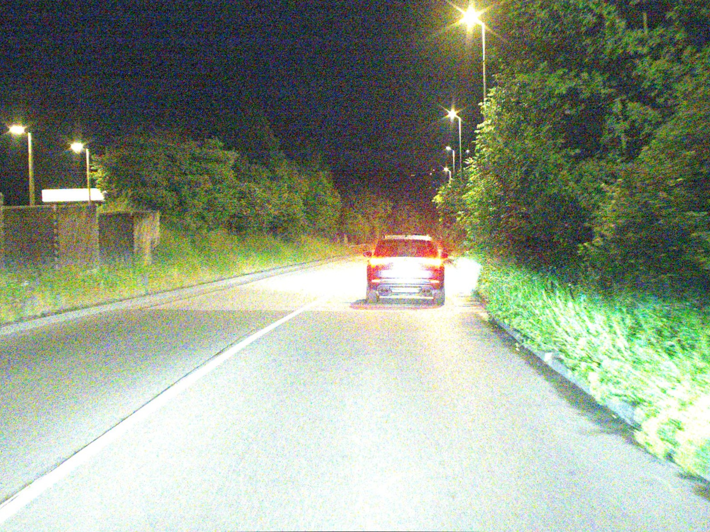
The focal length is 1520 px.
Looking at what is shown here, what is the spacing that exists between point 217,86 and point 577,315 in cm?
5924

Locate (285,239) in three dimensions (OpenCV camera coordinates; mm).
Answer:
(-3291, -1231, 71444)

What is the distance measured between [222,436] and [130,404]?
231 centimetres

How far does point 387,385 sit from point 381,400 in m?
1.62

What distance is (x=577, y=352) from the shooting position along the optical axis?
1595 centimetres

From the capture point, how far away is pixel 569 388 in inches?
610

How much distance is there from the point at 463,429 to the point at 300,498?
138 inches

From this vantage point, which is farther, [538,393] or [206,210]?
[206,210]

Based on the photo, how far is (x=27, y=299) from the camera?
84.2ft

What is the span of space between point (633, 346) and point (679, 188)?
5.09 feet

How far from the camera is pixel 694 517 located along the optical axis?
331 inches

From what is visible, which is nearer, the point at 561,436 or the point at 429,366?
the point at 561,436

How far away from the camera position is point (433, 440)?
11.5 m

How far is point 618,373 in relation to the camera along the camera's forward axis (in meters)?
13.4

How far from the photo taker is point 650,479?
32.0ft

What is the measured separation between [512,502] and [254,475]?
1.82 meters

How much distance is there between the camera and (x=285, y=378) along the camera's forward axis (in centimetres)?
1640

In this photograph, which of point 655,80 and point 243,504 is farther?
point 655,80

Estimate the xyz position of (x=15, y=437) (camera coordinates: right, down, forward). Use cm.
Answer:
(-258, 130, 1156)

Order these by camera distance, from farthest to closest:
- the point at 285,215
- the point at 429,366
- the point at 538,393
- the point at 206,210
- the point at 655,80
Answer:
the point at 285,215 → the point at 206,210 → the point at 655,80 → the point at 429,366 → the point at 538,393

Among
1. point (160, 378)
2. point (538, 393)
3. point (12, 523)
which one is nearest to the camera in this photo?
point (12, 523)

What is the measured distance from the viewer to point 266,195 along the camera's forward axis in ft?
212

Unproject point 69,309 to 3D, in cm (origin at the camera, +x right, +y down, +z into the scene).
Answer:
(-511, 77, 2721)
